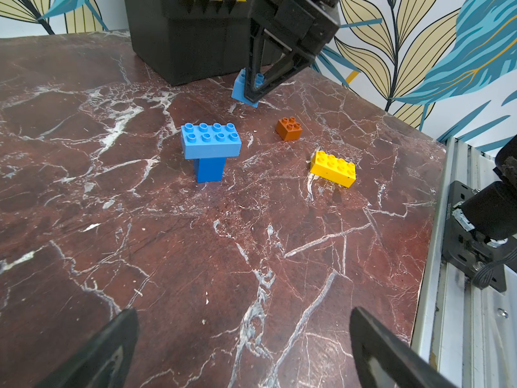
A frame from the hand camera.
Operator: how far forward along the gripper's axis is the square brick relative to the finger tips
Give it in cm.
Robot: around 18.8 centimeters
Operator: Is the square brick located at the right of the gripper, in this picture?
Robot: no
